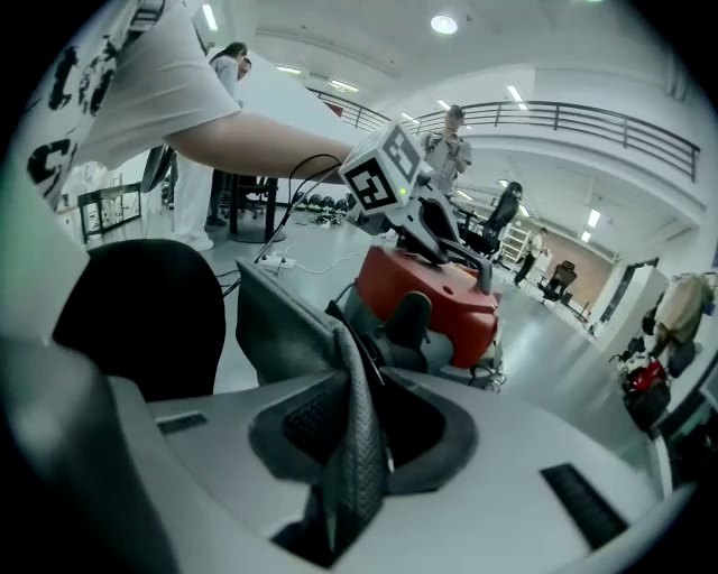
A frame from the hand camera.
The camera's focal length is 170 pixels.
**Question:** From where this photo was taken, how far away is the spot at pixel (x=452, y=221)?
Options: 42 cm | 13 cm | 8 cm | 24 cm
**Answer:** 24 cm

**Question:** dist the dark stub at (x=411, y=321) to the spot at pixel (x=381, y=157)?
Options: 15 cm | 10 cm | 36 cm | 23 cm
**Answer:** 15 cm

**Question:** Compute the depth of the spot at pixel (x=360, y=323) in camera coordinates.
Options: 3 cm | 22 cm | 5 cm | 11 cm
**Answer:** 22 cm

